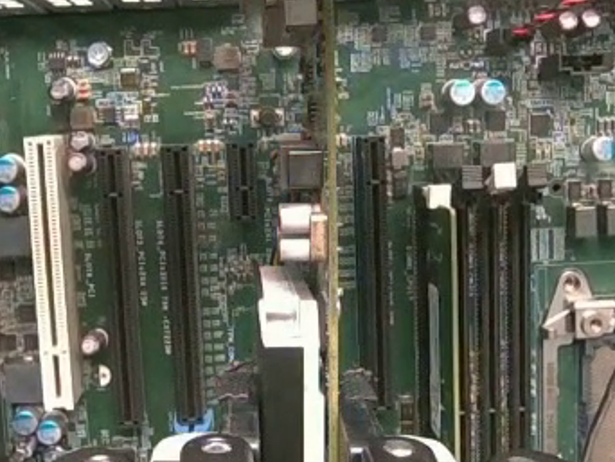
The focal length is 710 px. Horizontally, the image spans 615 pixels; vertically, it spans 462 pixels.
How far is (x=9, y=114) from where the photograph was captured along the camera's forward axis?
218 mm

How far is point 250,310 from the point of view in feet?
0.77

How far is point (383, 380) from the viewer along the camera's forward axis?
240 millimetres

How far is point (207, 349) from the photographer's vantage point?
0.777ft

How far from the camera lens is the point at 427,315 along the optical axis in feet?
0.77

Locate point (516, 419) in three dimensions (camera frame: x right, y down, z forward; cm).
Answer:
(7.0, 6.3, 25.0)

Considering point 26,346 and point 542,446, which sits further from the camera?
point 542,446

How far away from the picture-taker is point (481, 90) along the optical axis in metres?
0.23

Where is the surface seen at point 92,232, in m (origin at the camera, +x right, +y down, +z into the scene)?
(-0.070, 0.001, 0.226)

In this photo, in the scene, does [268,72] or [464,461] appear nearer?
[268,72]

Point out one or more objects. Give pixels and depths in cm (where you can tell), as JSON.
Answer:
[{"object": "gpu", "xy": [288, 371]}, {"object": "motherboard", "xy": [218, 119], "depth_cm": 22.5}]

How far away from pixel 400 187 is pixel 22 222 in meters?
0.12

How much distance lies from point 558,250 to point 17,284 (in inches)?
7.06

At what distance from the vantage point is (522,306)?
24.4 centimetres

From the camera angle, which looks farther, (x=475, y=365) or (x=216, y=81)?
(x=475, y=365)

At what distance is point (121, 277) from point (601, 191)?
16.1 cm

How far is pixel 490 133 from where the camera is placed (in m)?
0.23
